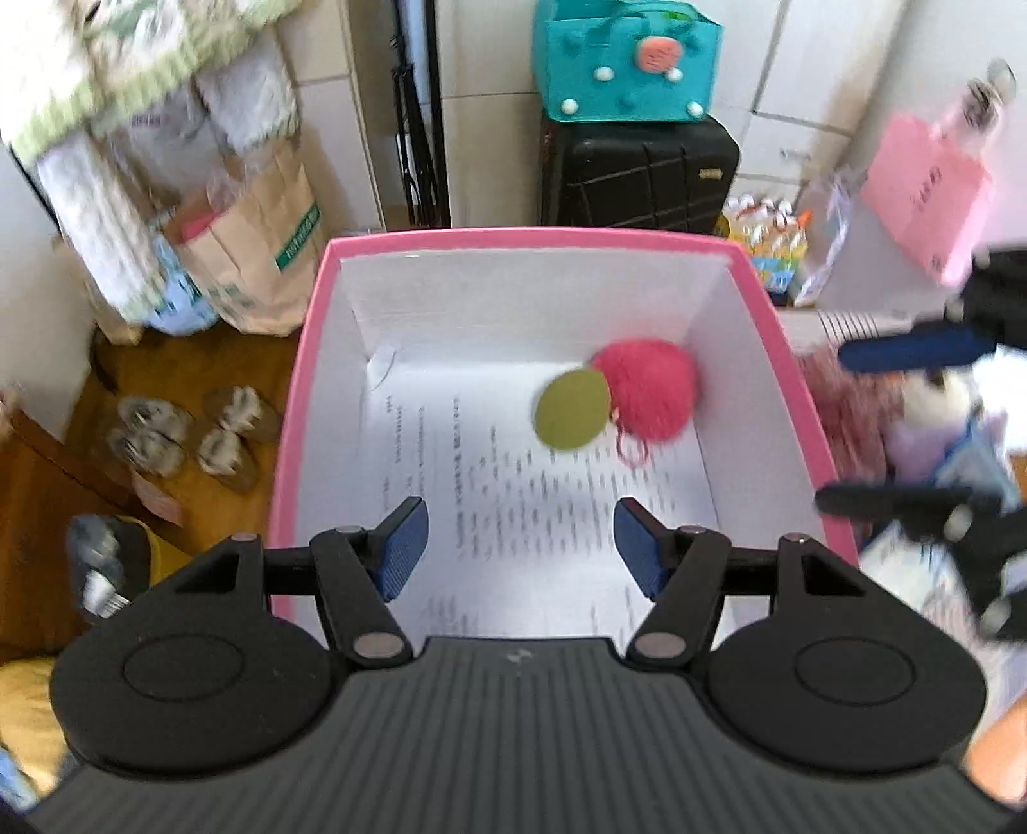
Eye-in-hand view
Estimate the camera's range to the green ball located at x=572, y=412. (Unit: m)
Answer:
0.253
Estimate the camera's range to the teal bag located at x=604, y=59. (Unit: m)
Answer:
0.591
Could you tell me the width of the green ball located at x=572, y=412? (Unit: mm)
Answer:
43
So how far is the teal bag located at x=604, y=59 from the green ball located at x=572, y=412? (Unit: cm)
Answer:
63.1
